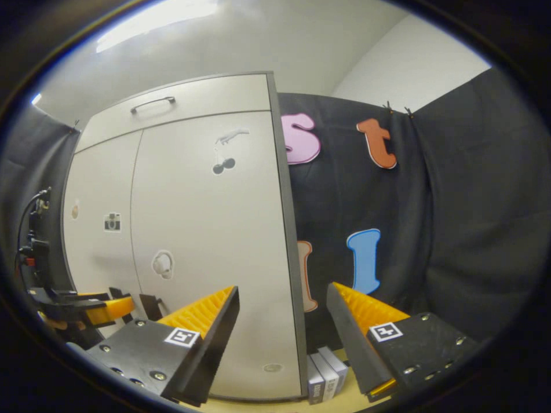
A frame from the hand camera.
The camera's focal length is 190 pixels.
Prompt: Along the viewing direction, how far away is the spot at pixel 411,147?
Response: 25.7 inches.

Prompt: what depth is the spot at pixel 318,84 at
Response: 64.6 inches.

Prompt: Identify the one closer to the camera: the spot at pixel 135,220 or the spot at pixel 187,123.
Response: The spot at pixel 135,220.

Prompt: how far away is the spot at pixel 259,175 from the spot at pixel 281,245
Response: 4.5 inches.

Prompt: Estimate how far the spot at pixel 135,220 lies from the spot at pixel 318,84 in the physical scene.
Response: 88.0 inches.

